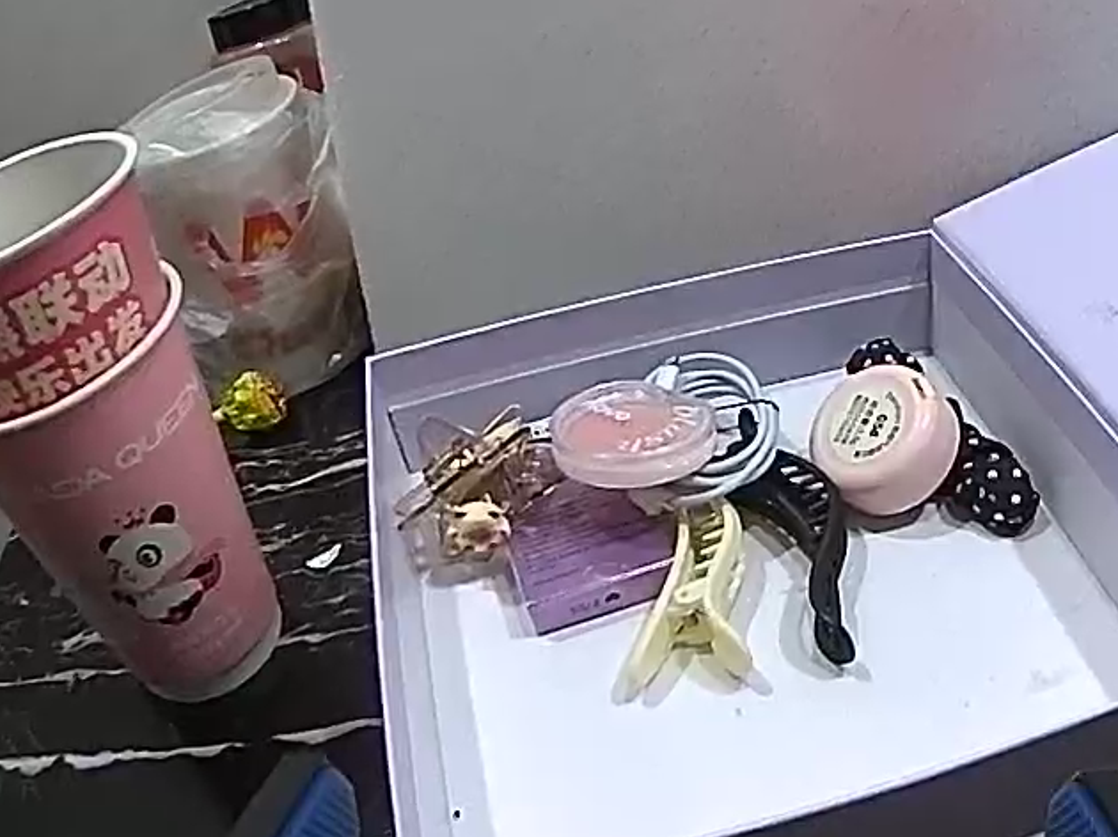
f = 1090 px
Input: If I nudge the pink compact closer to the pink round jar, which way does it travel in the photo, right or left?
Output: right
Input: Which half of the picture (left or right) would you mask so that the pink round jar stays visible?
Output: left
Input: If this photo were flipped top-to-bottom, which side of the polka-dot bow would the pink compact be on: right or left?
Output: left
